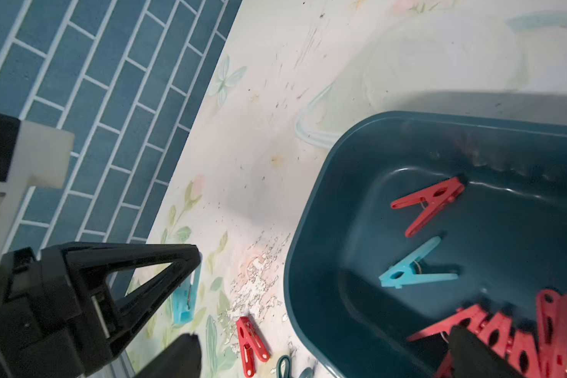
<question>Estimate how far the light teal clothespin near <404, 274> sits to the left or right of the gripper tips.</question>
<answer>2.6 inches right</answer>
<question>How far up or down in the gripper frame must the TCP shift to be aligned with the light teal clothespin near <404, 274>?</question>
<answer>2.1 inches down</answer>
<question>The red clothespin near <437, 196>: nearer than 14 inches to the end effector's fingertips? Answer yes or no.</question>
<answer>Yes</answer>
